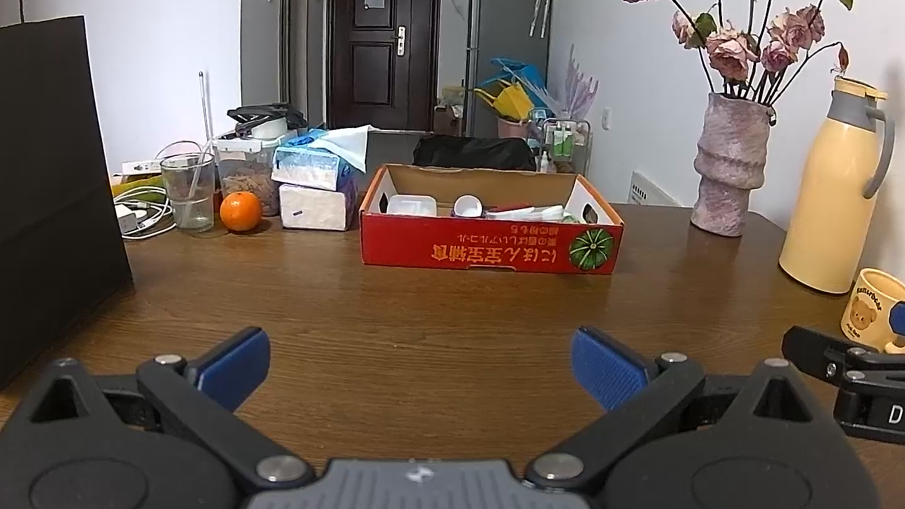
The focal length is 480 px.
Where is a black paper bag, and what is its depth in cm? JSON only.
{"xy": [21, 250], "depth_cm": 33.2}
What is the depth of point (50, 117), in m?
0.37
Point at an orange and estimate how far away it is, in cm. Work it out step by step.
Pixel: (239, 210)
Opposite edges: (240, 191), (240, 231)
Apparent span = 231 - 191 = 40 px
Real span ≈ 5.8 cm
Distance = focal length × real span / apparent span = 480 × 5.8 / 40 = 69.6 cm
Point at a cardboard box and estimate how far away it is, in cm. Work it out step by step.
Pixel: (443, 241)
Opposite edges: (360, 214), (623, 226)
Apparent span = √((623 - 360)² + (226 - 214)²) = 263 px
Real span ≈ 32.5 cm
Distance = focal length × real span / apparent span = 480 × 32.5 / 263 = 59.3 cm
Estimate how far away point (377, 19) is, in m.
4.64
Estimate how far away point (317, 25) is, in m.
4.38
